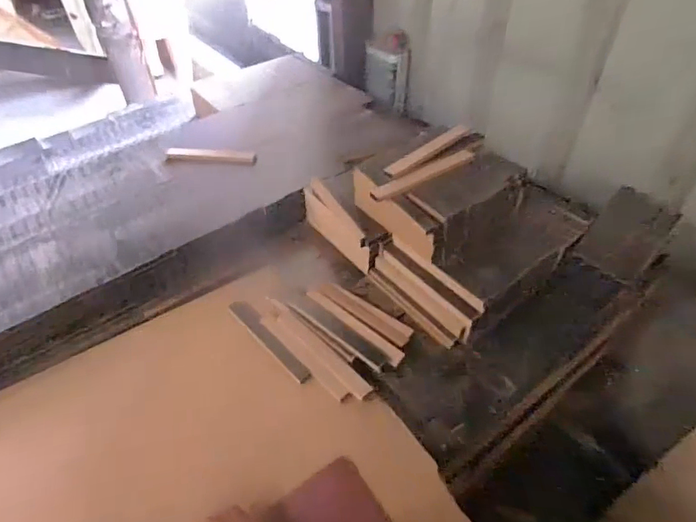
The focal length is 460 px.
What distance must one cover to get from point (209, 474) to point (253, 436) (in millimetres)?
66

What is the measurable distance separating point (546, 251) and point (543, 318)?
0.325 feet

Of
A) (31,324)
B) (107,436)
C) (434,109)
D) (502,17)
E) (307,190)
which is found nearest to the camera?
(107,436)

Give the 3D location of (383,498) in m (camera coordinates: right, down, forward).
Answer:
(0.039, 0.266, 0.517)

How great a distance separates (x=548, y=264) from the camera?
68.8 cm

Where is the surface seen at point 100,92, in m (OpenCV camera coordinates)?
(-1.296, -0.881, 2.336)

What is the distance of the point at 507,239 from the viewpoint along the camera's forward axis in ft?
2.301

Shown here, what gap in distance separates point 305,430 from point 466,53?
0.836 metres

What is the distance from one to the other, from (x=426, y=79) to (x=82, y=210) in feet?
2.643

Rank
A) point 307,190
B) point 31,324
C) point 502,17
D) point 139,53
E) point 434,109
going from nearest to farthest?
1. point 31,324
2. point 307,190
3. point 502,17
4. point 434,109
5. point 139,53

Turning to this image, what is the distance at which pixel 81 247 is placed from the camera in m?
0.705

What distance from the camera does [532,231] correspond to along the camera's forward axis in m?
0.698

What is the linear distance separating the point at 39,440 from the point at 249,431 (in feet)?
0.870

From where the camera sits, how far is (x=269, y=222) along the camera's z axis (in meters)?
0.777

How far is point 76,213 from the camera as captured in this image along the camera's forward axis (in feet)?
2.542

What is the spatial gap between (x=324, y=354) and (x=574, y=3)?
718mm

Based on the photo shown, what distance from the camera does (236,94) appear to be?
1101 millimetres

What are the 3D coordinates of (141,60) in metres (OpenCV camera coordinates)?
(-0.693, -0.673, 1.507)

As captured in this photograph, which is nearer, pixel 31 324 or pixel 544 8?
pixel 31 324

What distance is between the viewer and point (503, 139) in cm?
102.4

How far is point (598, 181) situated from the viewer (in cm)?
88.5

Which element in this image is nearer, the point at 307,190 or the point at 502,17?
the point at 307,190

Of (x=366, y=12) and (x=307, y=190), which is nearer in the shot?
(x=307, y=190)
